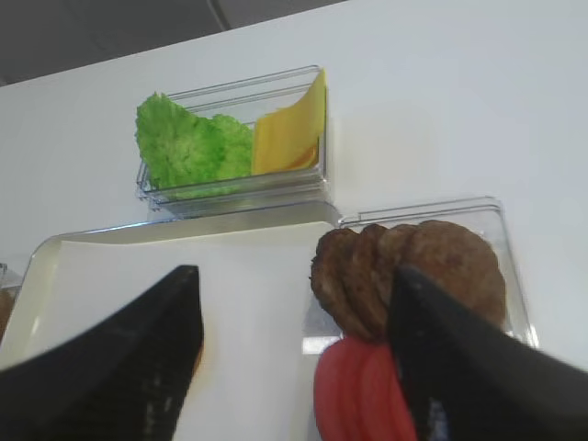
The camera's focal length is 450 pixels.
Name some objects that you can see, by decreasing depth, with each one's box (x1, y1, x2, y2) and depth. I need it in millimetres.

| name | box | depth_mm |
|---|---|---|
| clear plastic container | [137, 66, 328, 218] | 553 |
| clear plastic container | [0, 263, 21, 342] | 513 |
| brown burger patty | [0, 289, 14, 341] | 499 |
| green lettuce | [136, 94, 253, 189] | 491 |
| yellow cheese slice | [253, 70, 326, 175] | 466 |
| white tray | [0, 204, 340, 441] | 412 |
| clear plastic container | [340, 198, 538, 347] | 365 |
| brown burger patty | [402, 220, 505, 325] | 355 |
| brown burger patty | [311, 229, 373, 340] | 351 |
| brown burger patty | [374, 224, 417, 305] | 350 |
| brown burger patty | [344, 224, 388, 337] | 332 |
| red tomato slice | [340, 337, 378, 441] | 321 |
| red tomato slice | [313, 339, 347, 441] | 305 |
| red tomato slice | [359, 345, 398, 441] | 298 |

